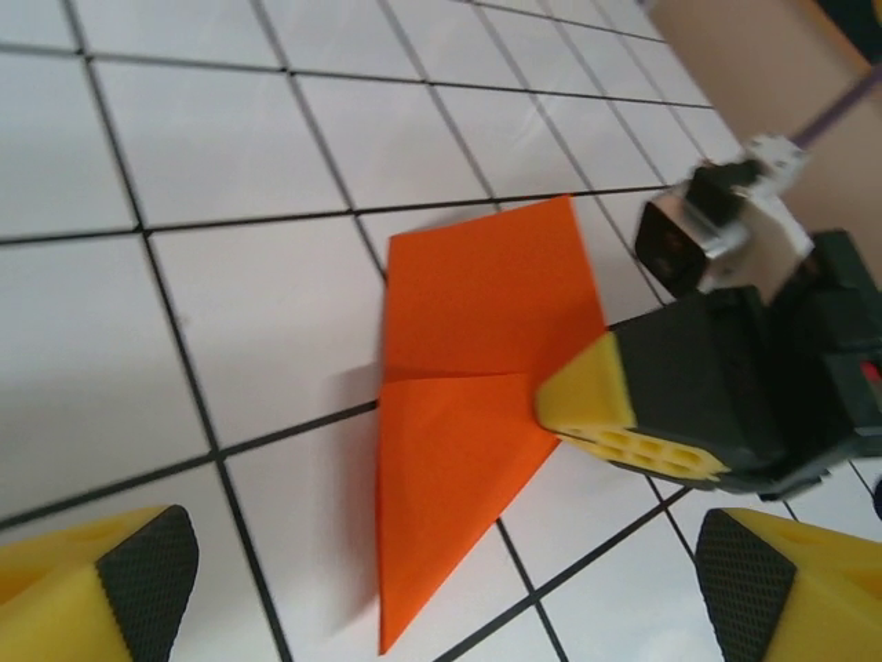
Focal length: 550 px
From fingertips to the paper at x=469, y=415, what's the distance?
The gap is 121 millimeters.

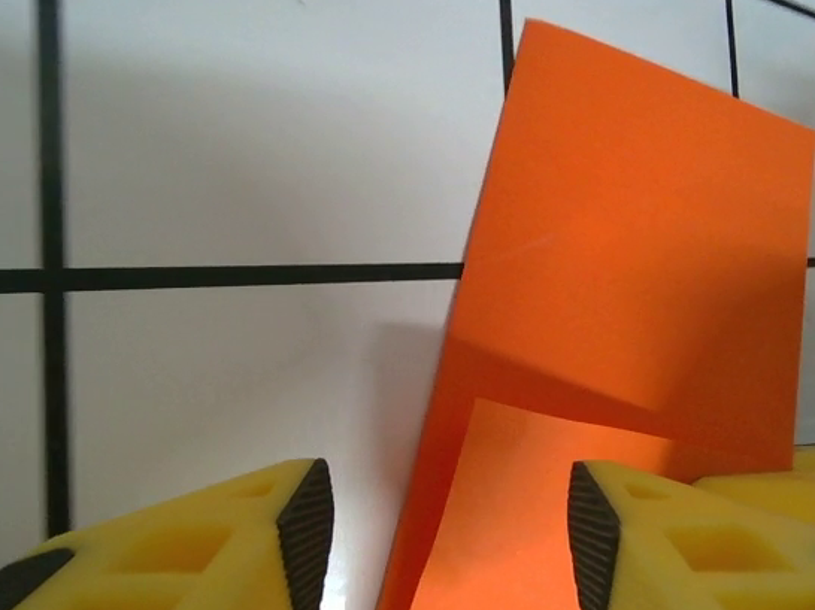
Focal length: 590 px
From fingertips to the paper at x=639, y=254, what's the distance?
The gap is 105 millimeters.

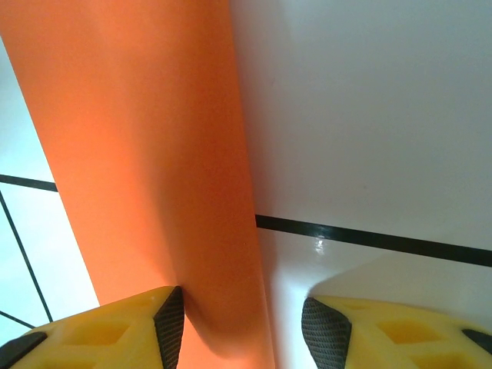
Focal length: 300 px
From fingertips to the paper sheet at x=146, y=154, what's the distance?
The gap is 54 millimeters.

